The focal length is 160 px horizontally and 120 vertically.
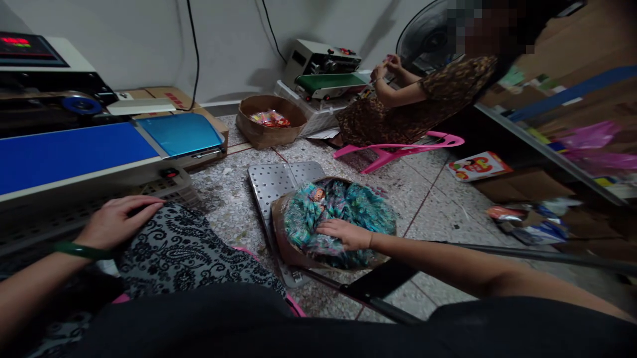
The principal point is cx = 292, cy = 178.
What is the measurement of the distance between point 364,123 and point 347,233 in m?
0.94

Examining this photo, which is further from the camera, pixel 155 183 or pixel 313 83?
pixel 313 83

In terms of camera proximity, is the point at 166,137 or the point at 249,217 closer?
the point at 166,137

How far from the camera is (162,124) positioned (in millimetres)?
381

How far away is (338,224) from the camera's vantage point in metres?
0.38

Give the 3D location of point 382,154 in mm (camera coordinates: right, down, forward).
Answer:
(613, -214, 1067)

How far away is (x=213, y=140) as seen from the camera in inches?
15.90

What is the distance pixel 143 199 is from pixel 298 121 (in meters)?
0.95

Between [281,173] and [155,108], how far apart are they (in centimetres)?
56.3

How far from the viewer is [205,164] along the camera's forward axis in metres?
0.82

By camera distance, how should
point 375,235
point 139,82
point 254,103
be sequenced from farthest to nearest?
point 254,103 > point 139,82 > point 375,235

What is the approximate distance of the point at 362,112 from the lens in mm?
977

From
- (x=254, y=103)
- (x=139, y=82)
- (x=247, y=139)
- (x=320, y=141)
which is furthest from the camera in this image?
(x=320, y=141)

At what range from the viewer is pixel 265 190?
2.431 feet

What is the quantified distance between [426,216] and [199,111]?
1815 mm

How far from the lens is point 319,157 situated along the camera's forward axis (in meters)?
1.16

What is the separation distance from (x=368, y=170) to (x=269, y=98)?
971mm

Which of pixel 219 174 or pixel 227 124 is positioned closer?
pixel 219 174

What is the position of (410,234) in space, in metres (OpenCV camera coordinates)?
(0.838, 0.527, 1.105)

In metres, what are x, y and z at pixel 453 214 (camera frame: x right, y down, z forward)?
(1.505, 0.452, 1.459)

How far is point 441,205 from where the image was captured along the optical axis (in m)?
1.46

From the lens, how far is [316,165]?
927 millimetres

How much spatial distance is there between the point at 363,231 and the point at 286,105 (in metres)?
1.05
